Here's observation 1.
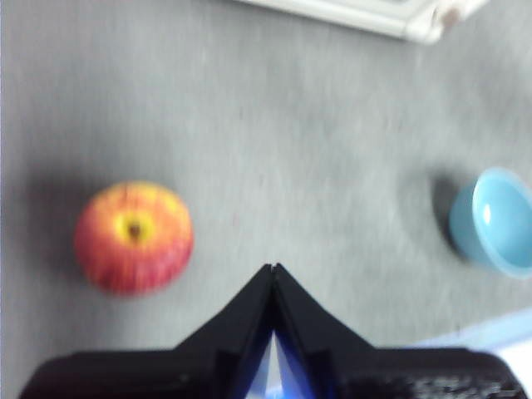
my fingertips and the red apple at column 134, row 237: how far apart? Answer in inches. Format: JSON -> {"estimate_in": 5.4}
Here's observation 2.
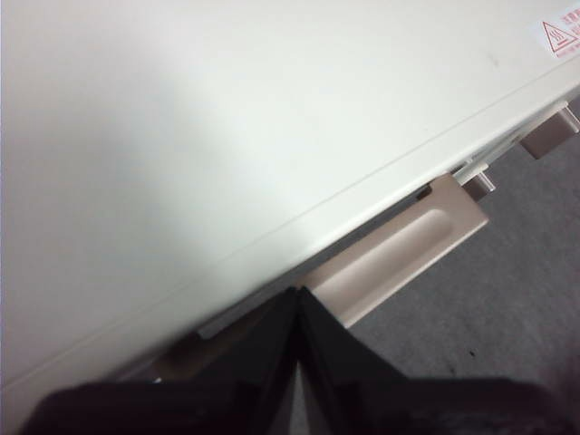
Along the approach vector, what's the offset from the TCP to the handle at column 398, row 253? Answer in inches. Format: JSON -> {"estimate_in": 1.4}
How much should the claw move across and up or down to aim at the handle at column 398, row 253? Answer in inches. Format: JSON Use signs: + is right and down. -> {"right_in": 1.5, "down_in": -0.2}
